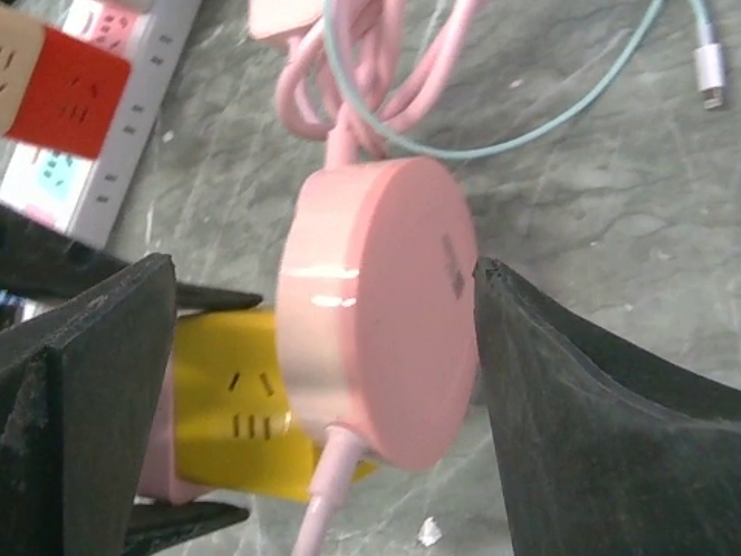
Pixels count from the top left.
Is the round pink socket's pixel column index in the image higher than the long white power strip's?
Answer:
yes
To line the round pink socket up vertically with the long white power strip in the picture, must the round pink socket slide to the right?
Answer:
no
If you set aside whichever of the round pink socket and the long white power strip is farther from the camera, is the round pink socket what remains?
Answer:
yes
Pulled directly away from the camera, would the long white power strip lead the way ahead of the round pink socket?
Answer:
yes
